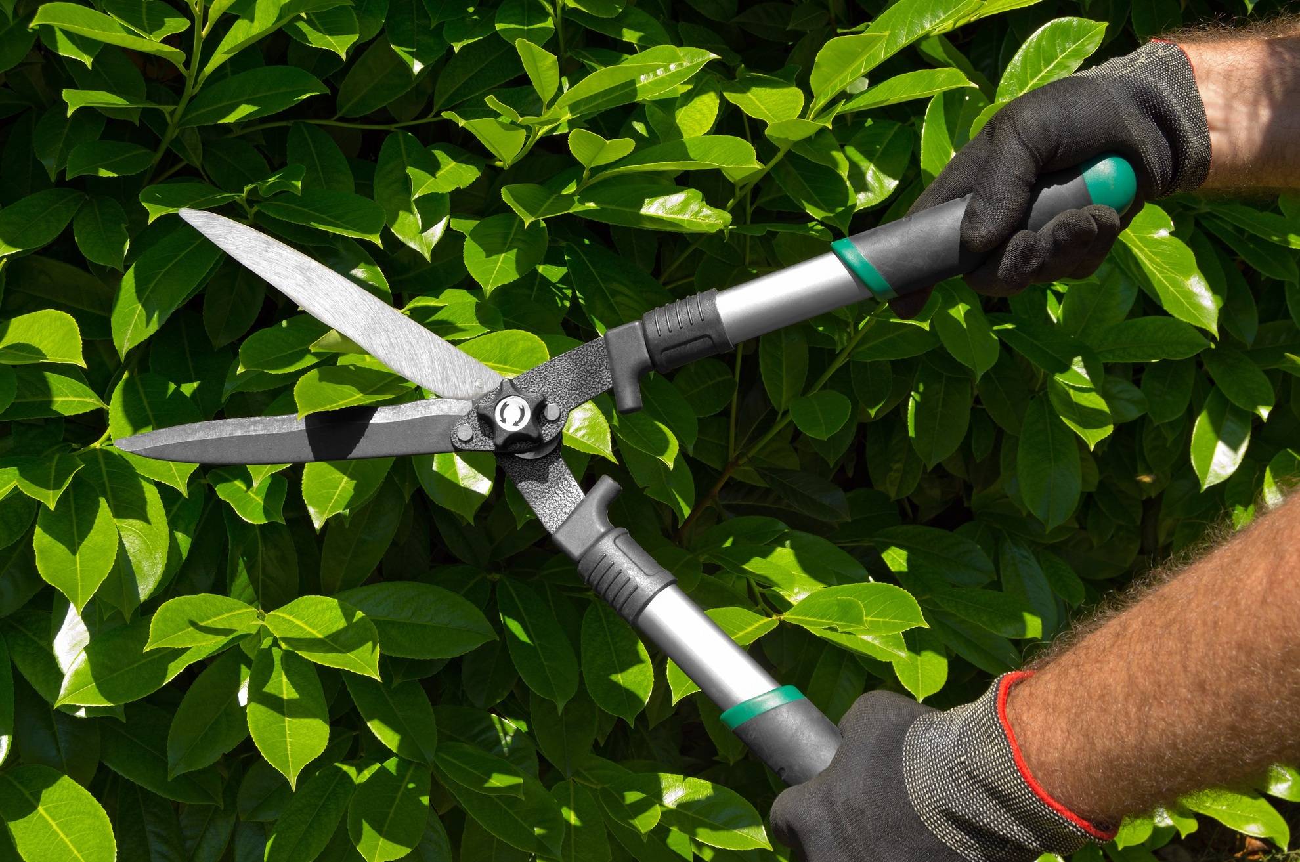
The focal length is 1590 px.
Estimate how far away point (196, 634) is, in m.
0.90
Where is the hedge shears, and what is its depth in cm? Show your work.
Location: (576, 383)
Edges: (124, 445), (1130, 195)
Apparent span = sqrt((1130 - 124)**2 + (445 - 195)**2) = 1037 px
Physical span ~ 56.2 cm
Depth = focal length * physical span / apparent span = 1590 * 56.2 / 1037 = 86.2 cm
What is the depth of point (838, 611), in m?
0.96
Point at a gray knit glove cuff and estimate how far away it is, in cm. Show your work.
Location: (1164, 111)
Edges: (1136, 51), (1193, 189)
Apparent span = sqrt((1193 - 1136)**2 + (189 - 51)**2) = 149 px
Physical span ~ 8.9 cm
Depth = focal length * physical span / apparent span = 1590 * 8.9 / 149 = 95.0 cm
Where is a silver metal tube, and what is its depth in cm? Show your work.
Location: (788, 297)
Edges: (719, 318), (855, 278)
Apparent span = sqrt((855 - 719)**2 + (318 - 278)**2) = 142 px
Physical span ~ 7.7 cm
Depth = focal length * physical span / apparent span = 1590 * 7.7 / 142 = 86.2 cm
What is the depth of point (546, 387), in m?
0.88
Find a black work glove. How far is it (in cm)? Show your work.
Location: (1060, 140)
Edges: (893, 302), (1192, 75)
Apparent span = sqrt((1192 - 893)**2 + (302 - 75)**2) = 375 px
Physical span ~ 21.3 cm
Depth = focal length * physical span / apparent span = 1590 * 21.3 / 375 = 90.3 cm
